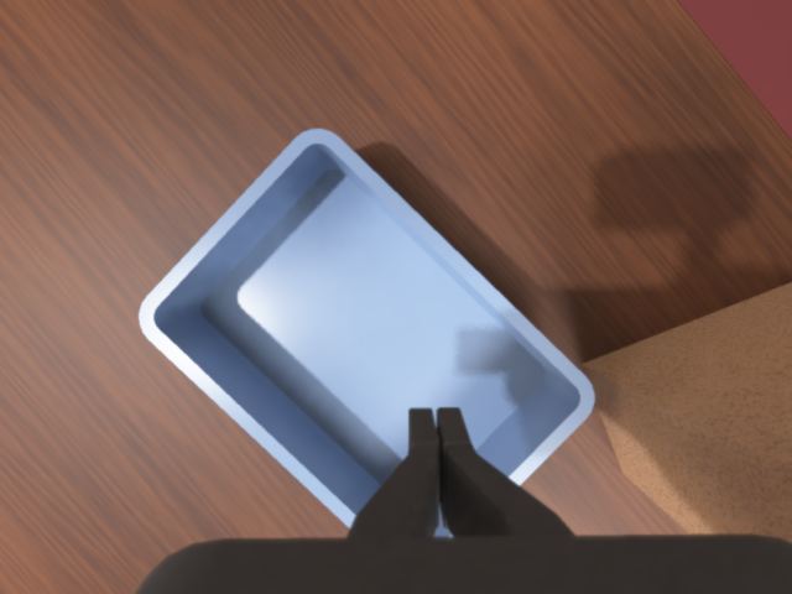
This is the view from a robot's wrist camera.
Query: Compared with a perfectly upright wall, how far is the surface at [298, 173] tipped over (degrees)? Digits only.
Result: 0
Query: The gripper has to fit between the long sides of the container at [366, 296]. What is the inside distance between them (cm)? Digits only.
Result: 9
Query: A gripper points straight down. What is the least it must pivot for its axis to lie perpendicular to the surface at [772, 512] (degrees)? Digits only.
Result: 90
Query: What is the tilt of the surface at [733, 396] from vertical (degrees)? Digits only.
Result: 0
